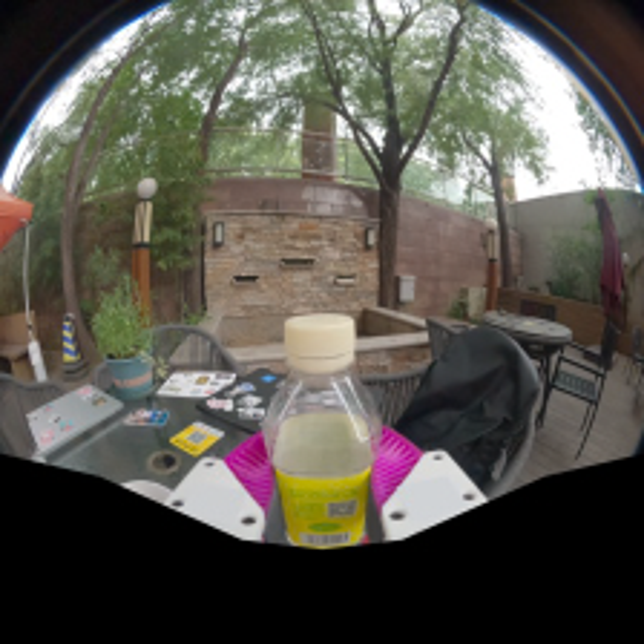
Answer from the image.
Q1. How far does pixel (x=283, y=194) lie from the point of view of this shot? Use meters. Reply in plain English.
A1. The estimated depth of pixel (x=283, y=194) from the camera is 3.11 m.

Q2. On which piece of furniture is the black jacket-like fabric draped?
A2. The black fabric is draped over a chair.

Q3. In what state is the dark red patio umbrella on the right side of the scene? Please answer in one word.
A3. Closed

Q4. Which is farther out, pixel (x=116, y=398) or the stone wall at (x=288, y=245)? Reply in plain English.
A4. Seen from the camera, of pixel (x=116, y=398) and the stone wall at (x=288, y=245) the further one is the stone wall at (x=288, y=245).

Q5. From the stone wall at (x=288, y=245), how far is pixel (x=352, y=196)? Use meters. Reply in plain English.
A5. Taking depth into account, the stone wall at (x=288, y=245) and pixel (x=352, y=196) are 1.23 m apart.

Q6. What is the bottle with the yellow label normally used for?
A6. Holding a drink

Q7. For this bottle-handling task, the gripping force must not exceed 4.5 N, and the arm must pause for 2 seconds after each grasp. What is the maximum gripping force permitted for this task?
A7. 4.5 N

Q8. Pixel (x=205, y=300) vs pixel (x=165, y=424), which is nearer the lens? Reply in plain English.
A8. Between pixel (x=205, y=300) and pixel (x=165, y=424), the one more in the foreground is pixel (x=165, y=424).

